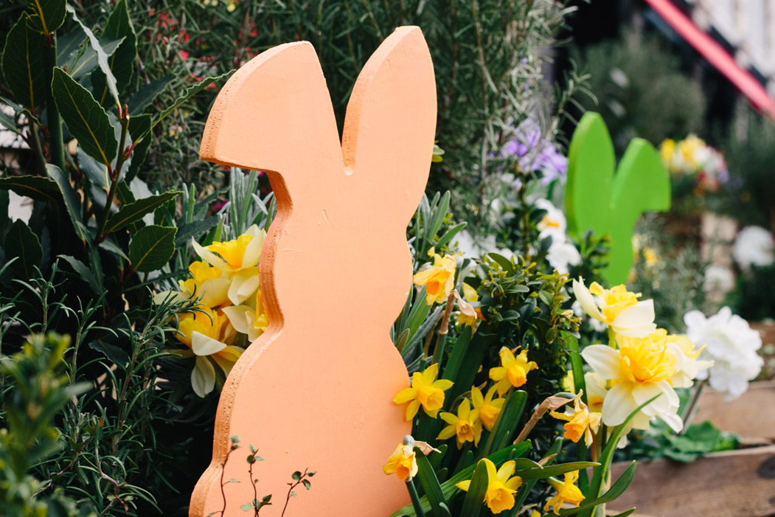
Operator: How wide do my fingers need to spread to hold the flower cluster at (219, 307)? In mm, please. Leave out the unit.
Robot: 89
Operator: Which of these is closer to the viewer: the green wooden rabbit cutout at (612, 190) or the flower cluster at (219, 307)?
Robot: flower cluster
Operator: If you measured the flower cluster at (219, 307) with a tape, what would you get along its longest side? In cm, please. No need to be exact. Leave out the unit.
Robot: 14
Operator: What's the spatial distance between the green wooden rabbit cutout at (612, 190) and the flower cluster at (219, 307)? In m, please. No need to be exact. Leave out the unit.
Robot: 0.70
